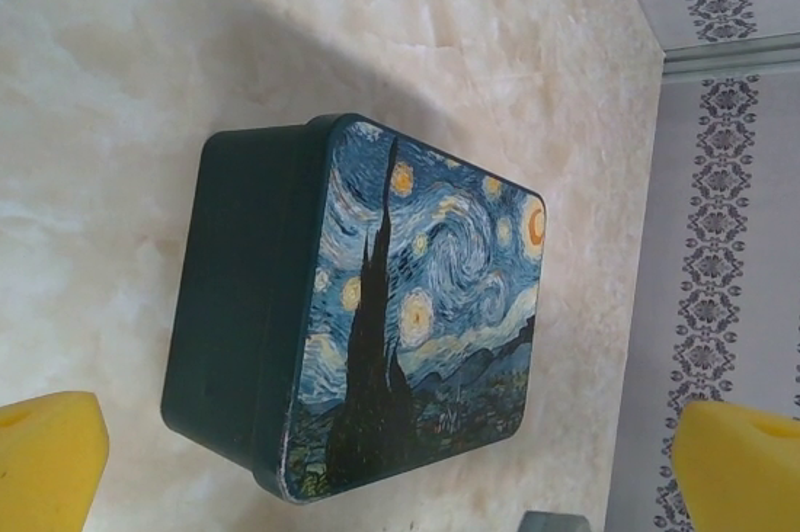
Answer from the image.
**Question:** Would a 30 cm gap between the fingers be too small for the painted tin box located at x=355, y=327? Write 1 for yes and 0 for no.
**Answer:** 0

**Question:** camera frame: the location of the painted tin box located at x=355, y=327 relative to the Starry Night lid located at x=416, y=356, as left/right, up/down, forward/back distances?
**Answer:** 2 cm to the left, then 2 cm up, then 3 cm back.

